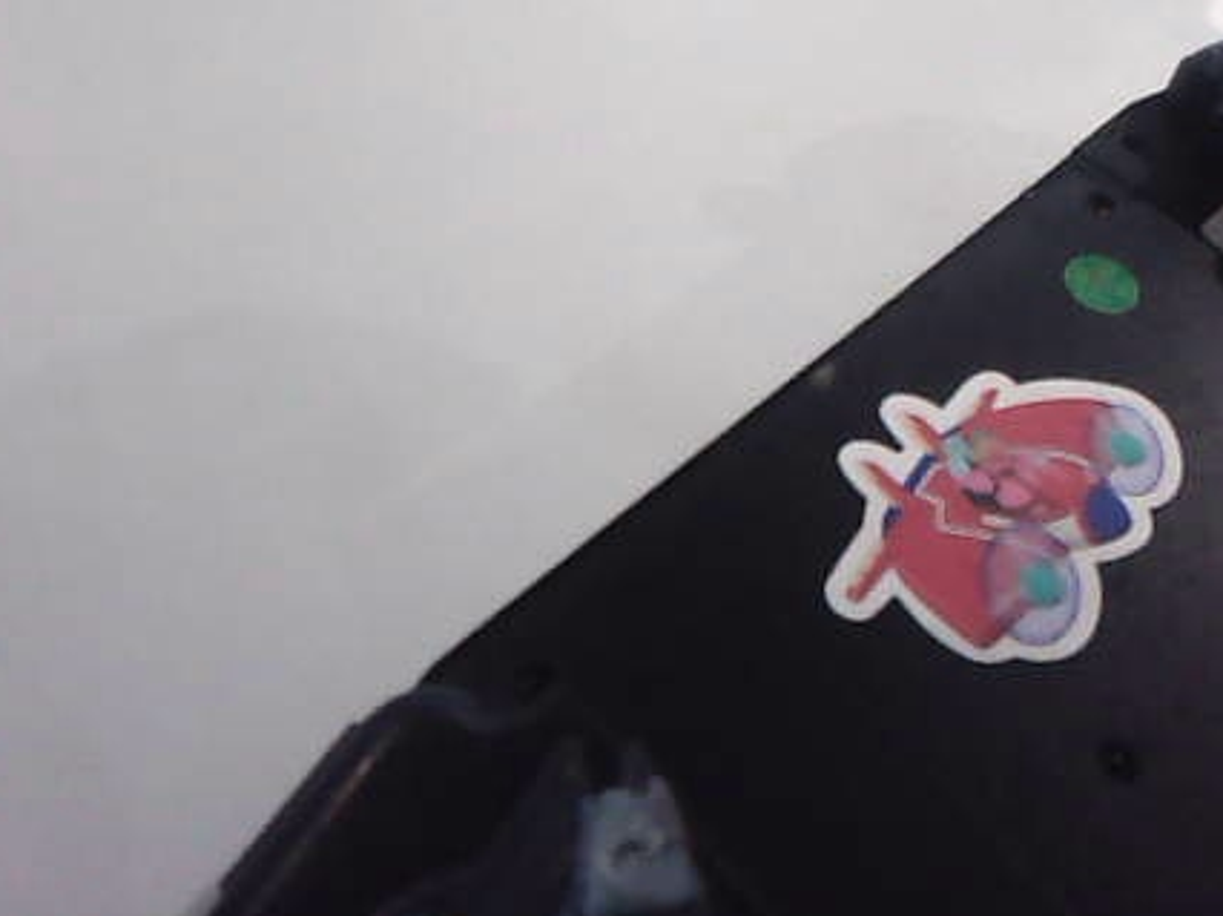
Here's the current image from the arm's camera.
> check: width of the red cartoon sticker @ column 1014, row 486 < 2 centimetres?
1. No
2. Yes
1
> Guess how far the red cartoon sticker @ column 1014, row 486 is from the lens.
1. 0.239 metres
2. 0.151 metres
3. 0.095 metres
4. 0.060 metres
2
